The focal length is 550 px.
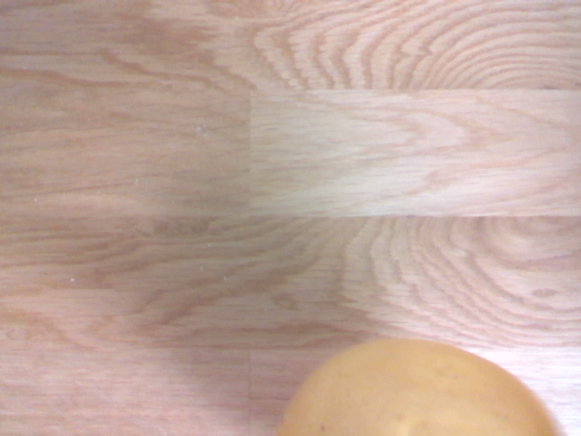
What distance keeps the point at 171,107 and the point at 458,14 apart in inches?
4.43

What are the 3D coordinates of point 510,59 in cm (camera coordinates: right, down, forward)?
(8.2, -5.7, 20.7)

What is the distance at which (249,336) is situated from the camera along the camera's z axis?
0.671 ft

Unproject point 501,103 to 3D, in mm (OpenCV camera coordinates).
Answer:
(78, -41, 206)

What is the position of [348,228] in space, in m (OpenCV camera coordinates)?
(0.021, 0.006, 0.205)

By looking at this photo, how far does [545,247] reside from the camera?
205 millimetres

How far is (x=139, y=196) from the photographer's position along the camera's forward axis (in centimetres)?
20.4

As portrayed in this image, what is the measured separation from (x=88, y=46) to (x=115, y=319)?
0.10m

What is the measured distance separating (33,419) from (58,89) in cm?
12.1

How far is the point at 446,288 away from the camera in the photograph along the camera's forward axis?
0.20 metres

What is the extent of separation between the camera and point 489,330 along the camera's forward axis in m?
0.20

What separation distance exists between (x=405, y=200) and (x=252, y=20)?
88mm

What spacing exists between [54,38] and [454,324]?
18.1 centimetres

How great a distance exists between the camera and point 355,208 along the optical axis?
8.06 inches

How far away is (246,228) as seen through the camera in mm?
205

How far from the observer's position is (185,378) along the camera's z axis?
0.669 ft

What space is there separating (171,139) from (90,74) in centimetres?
3.8

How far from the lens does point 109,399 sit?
8.00 inches
